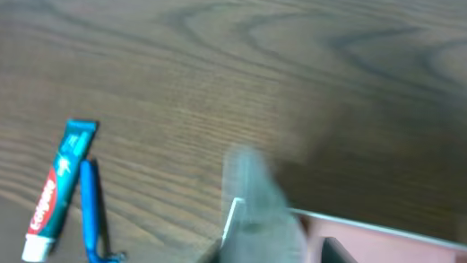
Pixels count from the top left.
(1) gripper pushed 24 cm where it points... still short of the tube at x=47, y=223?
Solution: no
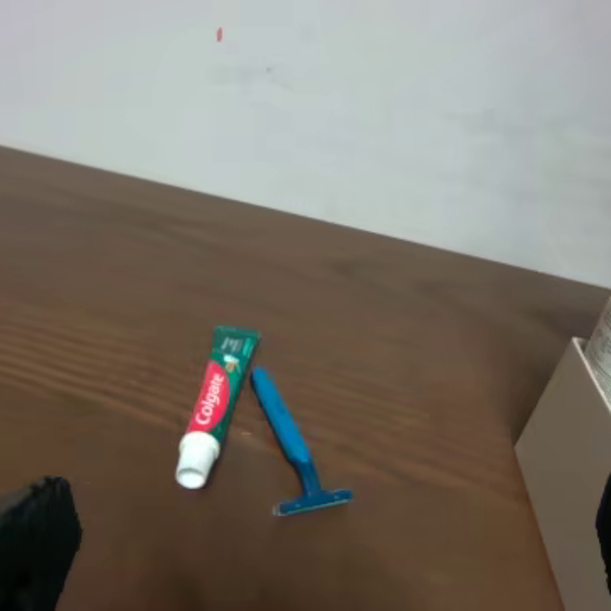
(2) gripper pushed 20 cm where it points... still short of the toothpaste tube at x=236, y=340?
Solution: yes
